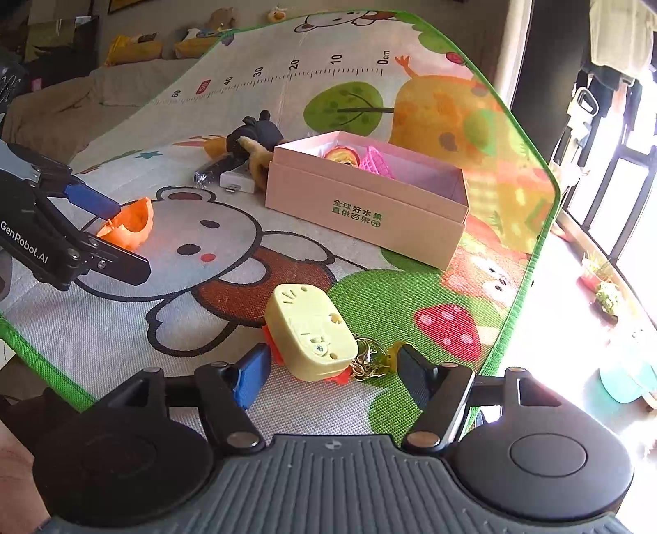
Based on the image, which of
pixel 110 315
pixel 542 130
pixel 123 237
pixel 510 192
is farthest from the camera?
pixel 542 130

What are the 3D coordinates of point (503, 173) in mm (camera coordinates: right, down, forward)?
(293, -178, 449)

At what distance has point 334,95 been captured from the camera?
0.530 meters

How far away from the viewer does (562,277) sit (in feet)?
5.649

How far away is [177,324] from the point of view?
0.550 ft

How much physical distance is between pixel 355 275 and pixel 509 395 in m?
0.182

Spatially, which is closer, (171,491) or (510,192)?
(171,491)

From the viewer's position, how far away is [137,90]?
3.985 feet

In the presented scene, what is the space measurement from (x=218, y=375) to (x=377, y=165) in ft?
1.275

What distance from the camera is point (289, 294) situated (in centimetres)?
14.1

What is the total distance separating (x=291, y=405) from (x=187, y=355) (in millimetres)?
64

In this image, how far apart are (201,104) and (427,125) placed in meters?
0.555

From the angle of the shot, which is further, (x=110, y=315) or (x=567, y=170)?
(x=567, y=170)

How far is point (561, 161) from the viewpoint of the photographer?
2542 mm

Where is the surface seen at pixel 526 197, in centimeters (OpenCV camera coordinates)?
(32.2, -13.2, 42.7)

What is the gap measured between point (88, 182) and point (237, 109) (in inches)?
16.40

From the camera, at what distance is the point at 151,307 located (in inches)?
6.80

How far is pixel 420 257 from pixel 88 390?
0.910 feet

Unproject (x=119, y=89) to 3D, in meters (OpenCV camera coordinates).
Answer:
(-1.284, -1.125, 1.234)

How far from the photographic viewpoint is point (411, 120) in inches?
19.22

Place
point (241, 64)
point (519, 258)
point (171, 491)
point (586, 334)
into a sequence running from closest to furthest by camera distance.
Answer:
1. point (171, 491)
2. point (519, 258)
3. point (241, 64)
4. point (586, 334)

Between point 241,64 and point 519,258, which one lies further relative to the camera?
point 241,64

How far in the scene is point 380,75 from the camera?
50.3cm
